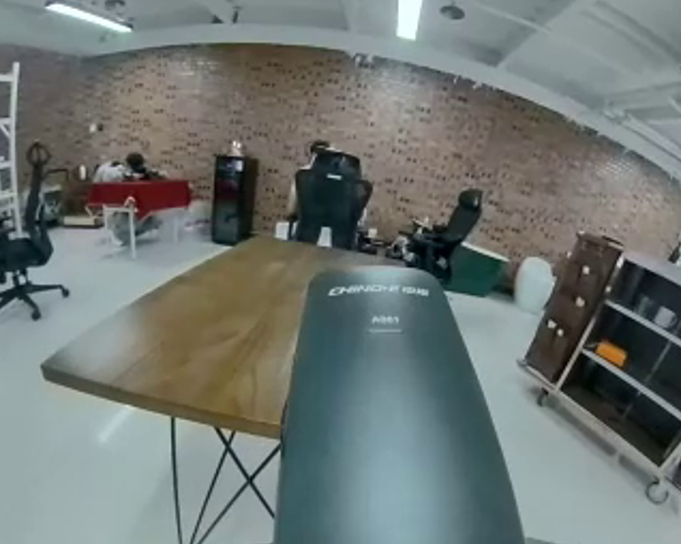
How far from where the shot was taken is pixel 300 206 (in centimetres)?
211.7

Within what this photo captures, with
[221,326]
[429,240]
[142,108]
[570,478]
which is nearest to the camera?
[221,326]

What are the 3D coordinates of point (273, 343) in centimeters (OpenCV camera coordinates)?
(-10.8, 11.0, 50.0)

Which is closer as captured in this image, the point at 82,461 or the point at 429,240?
the point at 82,461

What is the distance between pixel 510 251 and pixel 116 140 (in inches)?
202.43

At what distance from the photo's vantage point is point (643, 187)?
10.154 ft

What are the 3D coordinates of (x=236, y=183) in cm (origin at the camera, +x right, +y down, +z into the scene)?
(-110.4, -97.5, 352.9)

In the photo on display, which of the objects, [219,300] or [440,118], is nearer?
[219,300]

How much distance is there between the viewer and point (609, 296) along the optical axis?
4.174 ft

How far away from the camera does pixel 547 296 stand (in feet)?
10.559

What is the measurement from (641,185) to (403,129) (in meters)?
2.937

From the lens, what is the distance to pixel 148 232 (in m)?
3.459

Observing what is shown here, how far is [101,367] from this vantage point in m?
0.375

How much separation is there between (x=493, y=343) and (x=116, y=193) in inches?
134.20

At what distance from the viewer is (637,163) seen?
3069mm

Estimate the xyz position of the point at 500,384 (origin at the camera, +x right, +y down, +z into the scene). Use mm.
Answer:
(954, 637, 1696)

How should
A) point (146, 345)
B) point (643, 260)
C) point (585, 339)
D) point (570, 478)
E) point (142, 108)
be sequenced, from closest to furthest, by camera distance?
point (146, 345), point (570, 478), point (643, 260), point (585, 339), point (142, 108)

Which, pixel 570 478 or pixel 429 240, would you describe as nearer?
pixel 570 478

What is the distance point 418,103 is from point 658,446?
143.51 inches

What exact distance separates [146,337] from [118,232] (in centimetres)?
346.2

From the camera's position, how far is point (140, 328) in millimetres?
484

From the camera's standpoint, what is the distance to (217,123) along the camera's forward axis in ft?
12.361

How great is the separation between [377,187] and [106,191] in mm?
2675
